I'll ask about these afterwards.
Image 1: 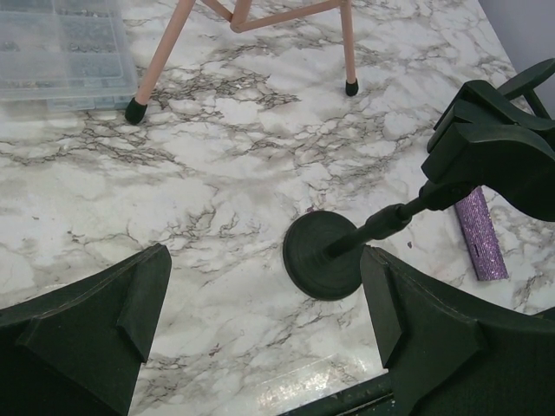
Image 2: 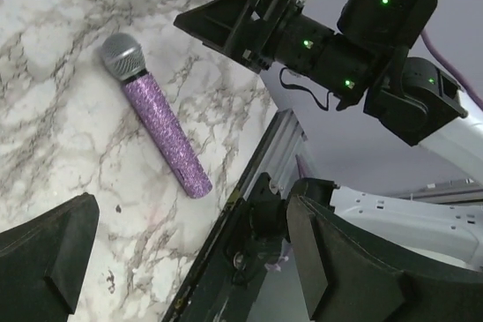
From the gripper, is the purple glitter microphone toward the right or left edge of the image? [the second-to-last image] Right.
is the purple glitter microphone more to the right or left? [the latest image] Left.
